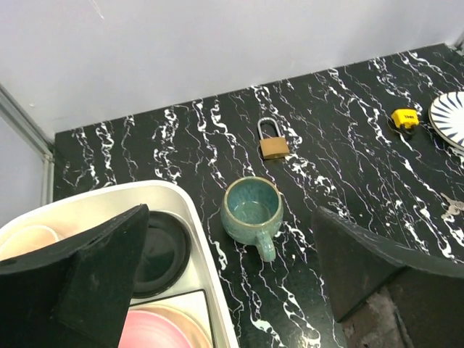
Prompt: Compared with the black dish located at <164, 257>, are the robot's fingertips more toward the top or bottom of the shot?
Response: Top

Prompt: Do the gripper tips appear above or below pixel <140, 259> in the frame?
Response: Above

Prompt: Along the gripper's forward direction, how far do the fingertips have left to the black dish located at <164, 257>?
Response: Approx. 122 millimetres

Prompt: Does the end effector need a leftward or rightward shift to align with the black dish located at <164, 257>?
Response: Left

